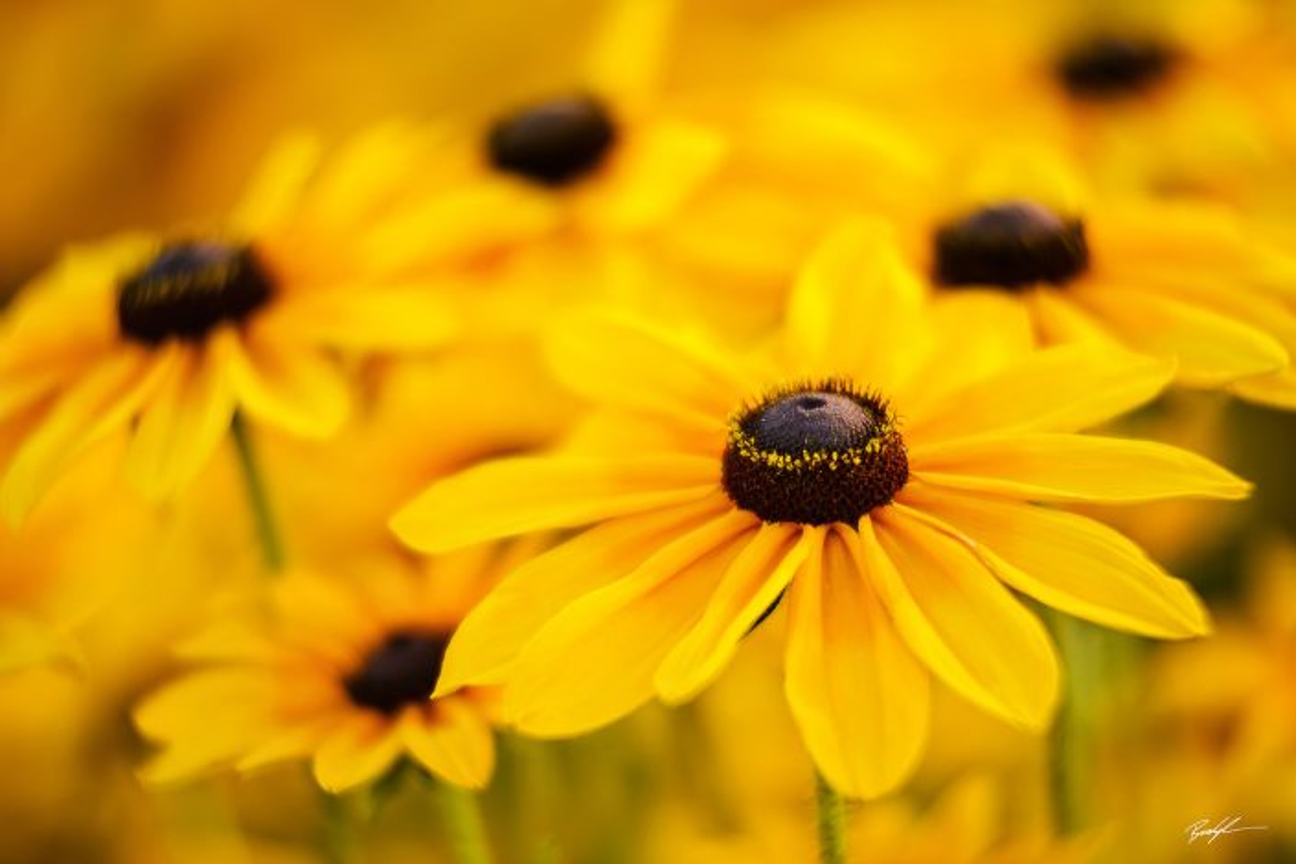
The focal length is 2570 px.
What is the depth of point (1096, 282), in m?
0.288
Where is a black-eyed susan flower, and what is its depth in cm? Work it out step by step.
Pixel: (820, 521)
Endpoints: (401, 535), (1232, 477)
Size in pixels = √((1232 - 401)² + (535 - 477)²) = 833 px
Actual size ≈ 7.7 cm
Distance = focal length · actual size / size in pixels = 2570 · 7.7 / 833 = 23.8 cm
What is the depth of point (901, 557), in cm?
23.3
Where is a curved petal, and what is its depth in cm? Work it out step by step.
Pixel: (1072, 467)
Endpoints: (910, 460), (1249, 486)
Size in pixels = √((1249 - 910)² + (486 - 460)²) = 340 px
Actual size ≈ 3.1 cm
Distance = focal length · actual size / size in pixels = 2570 · 3.1 / 340 = 23.4 cm
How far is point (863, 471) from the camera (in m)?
0.240
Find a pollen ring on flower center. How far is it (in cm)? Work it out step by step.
Pixel: (815, 454)
Endpoints: (723, 462), (903, 447)
Size in pixels = √((903 - 723)² + (462 - 447)²) = 181 px
Actual size ≈ 1.7 cm
Distance = focal length · actual size / size in pixels = 2570 · 1.7 / 181 = 24.1 cm
